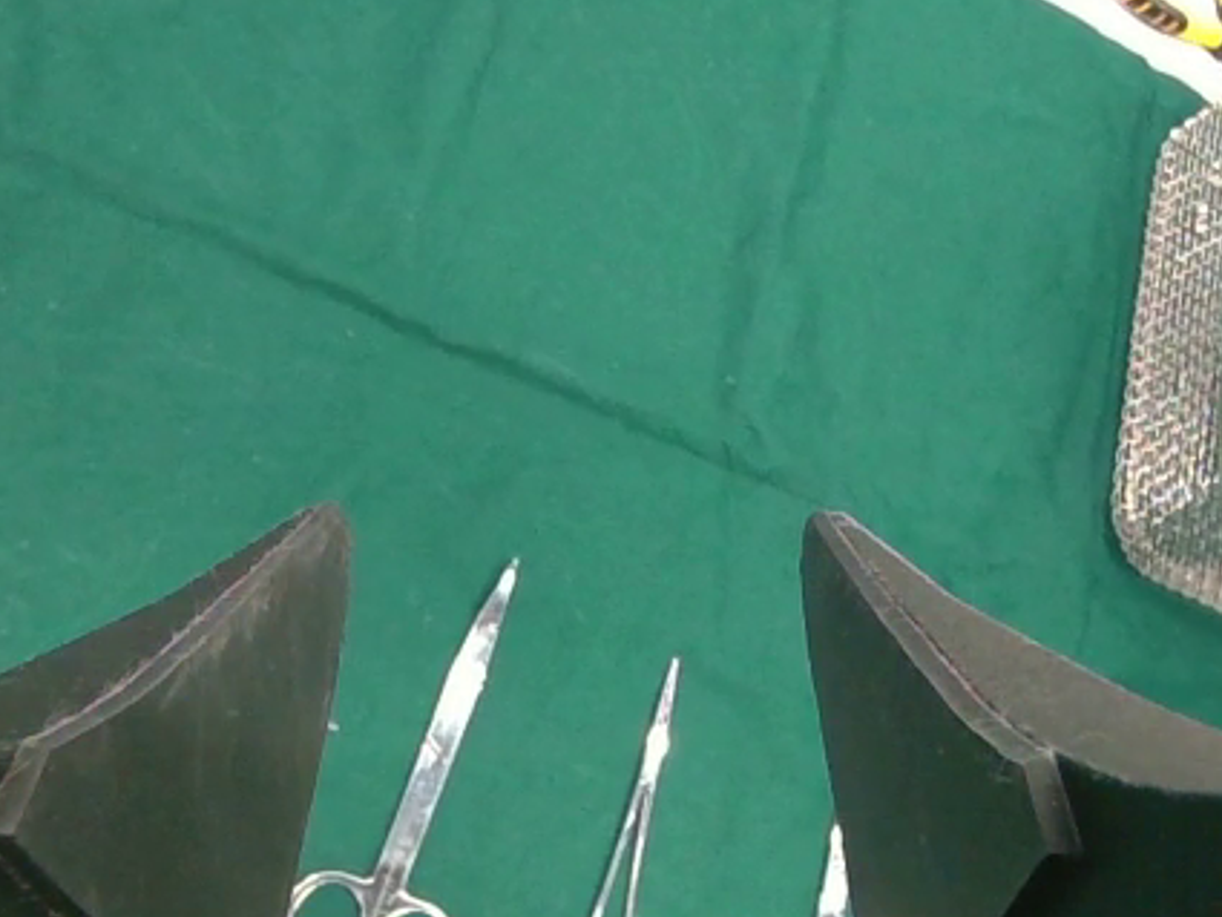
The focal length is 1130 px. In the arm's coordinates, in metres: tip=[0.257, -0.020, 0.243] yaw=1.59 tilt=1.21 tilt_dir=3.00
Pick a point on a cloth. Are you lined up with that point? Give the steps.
Cloth: pixel (254, 104)
Spot straight below the gripper: (322, 655)
Error right in the picture ≈ -0.037 m
Error up in the picture ≈ 0.185 m
Picture right, in the arm's axes = (cos(yaw), sin(yaw)) = (cos(1.59), sin(1.59)) = (-0.019, 1.000)
Picture up, in the arm's axes = (-sin(yaw), cos(yaw)) = (-1.000, -0.019)
Move = error right × picture right + error up × picture up = -0.037 × (-0.019, 1.000) + 0.185 × (-1.000, -0.019) = (-0.184, -0.041) m
Target = tip + move = (0.257, -0.020) + (-0.184, -0.041) = (0.073, -0.061) m
Length of the move = √((-0.184)² + (-0.041)²) = 0.189 m
Lined up (within 0.02 m)? 0.189 ≥ 0.02, so no
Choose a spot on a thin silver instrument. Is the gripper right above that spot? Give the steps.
Thin silver instrument: pixel (380, 898)
Spot straight below the gripper: (322, 655)
Error right in the picture ≈ 0.024 m
Error up in the picture ≈ -0.072 m
Picture right, in the arm's axes = (cos(yaw), sin(yaw)) = (cos(1.59), sin(1.59)) = (-0.019, 1.000)
Picture up, in the arm's axes = (-sin(yaw), cos(yaw)) = (-1.000, -0.019)
Move = error right × picture right + error up × picture up = 0.024 × (-0.019, 1.000) + (-0.072) × (-1.000, -0.019) = (0.072, 0.025) m
Target = tip + move = (0.257, -0.020) + (0.072, 0.025) = (0.329, 0.005) m
Length of the move = √(0.072² + 0.025²) = 0.076 m
Lined up (within 0.02 m)? 0.076 ≥ 0.02, so no
